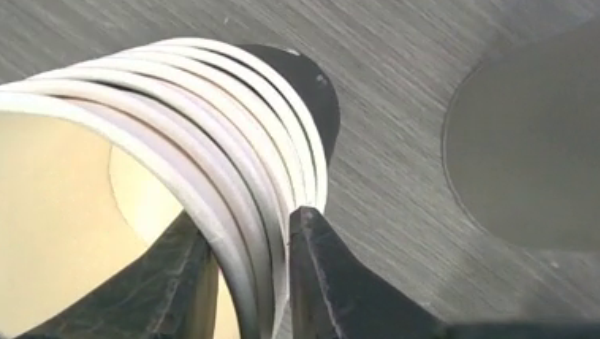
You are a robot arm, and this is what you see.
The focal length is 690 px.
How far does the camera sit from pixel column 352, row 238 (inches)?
13.6 inches, roughly.

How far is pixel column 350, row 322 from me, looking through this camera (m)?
That's 0.086 meters.

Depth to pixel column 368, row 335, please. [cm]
Looks like 8.1 centimeters.

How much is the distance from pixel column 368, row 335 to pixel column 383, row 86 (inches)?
My estimate is 11.2 inches.

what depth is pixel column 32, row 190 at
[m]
Close to 0.183 meters.

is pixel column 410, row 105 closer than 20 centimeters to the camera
No.

